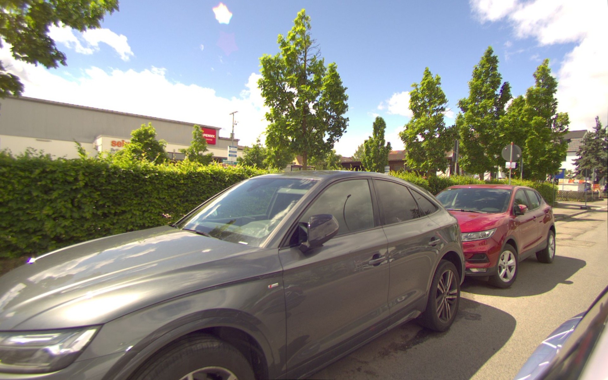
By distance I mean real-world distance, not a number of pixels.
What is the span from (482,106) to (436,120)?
5733 millimetres

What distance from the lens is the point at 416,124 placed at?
1376 centimetres

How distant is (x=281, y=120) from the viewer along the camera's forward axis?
8.14m

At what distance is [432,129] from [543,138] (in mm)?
18156

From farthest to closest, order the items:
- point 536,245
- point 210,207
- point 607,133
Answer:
1. point 607,133
2. point 536,245
3. point 210,207

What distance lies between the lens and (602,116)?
165 feet

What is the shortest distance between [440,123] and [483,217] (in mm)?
8972

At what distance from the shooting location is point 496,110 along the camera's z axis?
17591mm

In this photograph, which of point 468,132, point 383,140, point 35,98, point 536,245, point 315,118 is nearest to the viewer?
point 536,245

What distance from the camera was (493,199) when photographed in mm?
7316

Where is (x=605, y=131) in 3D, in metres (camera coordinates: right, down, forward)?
(47.83, -8.26, 49.14)

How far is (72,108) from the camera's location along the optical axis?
3348 centimetres

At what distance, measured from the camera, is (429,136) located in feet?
43.4

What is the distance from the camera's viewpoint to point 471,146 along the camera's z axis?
663 inches

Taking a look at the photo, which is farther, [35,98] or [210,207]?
[35,98]

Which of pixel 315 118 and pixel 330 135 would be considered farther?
pixel 330 135

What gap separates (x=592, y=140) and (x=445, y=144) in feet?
178

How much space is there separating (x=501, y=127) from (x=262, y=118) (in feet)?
43.1

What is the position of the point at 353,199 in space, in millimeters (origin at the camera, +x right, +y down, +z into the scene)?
(494, 112, 2906)

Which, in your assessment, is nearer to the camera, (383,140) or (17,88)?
(17,88)

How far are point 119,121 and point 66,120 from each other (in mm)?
4892

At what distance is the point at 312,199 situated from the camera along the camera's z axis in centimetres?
232

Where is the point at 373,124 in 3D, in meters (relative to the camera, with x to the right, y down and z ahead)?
(9.87, -7.97, 42.19)
